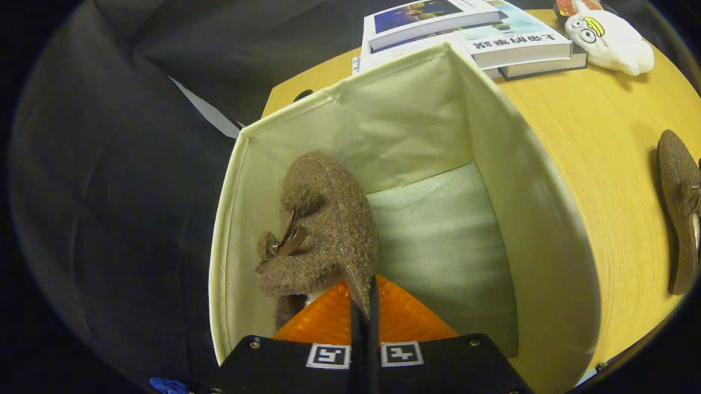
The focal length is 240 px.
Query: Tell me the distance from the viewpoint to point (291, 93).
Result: Approximately 56.0 cm
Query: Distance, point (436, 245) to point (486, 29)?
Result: Approximately 35.6 cm
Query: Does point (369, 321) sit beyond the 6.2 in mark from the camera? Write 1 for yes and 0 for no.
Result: 0
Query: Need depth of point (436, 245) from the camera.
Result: Approximately 23.4 cm
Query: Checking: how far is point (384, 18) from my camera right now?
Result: Approximately 33.2 cm
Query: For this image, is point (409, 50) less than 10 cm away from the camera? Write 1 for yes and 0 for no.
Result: 0
